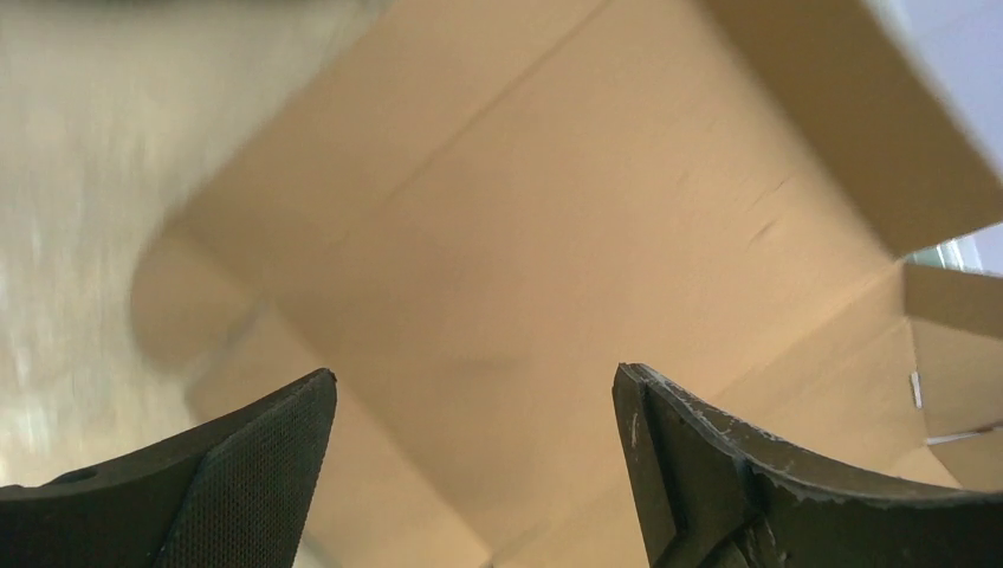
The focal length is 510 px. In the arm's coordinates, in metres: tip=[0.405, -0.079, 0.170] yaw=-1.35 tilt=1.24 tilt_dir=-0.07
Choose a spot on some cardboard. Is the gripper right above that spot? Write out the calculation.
Cardboard: pixel (576, 186)
Going straight down, the gripper lands at: (294, 401)
Gap right in the image ≈ 0.069 m
Gap up in the image ≈ 0.094 m
Image right, in the arm's axes = (cos(yaw), sin(yaw)) = (cos(-1.35), sin(-1.35)) = (0.219, -0.976)
Image up, in the arm's axes = (-sin(yaw), cos(yaw)) = (0.976, 0.219)
Move = gap right × image right + gap up × image up = 0.069 × (0.219, -0.976) + 0.094 × (0.976, 0.219) = (0.107, -0.047) m
New position = tip + move = (0.405, -0.079) + (0.107, -0.047) = (0.512, -0.126) m
Distance to move = √(0.107² + (-0.047)²) = 0.117 m
Lined up (within 0.02 m)? 0.117 ≥ 0.02, so no
